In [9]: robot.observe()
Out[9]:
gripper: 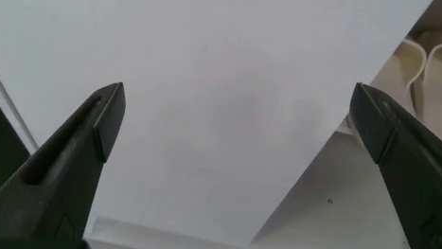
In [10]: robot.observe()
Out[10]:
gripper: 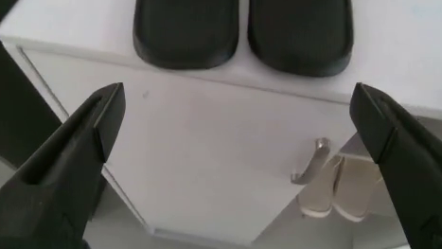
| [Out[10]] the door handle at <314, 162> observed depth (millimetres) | 333 |
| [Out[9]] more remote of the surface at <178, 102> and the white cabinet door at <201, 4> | surface at <178, 102> |
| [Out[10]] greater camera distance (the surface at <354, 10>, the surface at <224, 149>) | surface at <224, 149> |
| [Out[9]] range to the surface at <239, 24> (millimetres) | 203 |
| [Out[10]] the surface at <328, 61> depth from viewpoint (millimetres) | 230 |
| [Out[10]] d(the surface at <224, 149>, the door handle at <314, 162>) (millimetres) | 101 |
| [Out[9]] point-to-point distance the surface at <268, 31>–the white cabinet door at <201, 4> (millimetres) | 48 |
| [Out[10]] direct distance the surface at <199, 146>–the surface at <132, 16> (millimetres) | 168 |
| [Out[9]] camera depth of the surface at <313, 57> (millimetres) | 215 |
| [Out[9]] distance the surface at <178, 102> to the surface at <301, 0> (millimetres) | 132 |
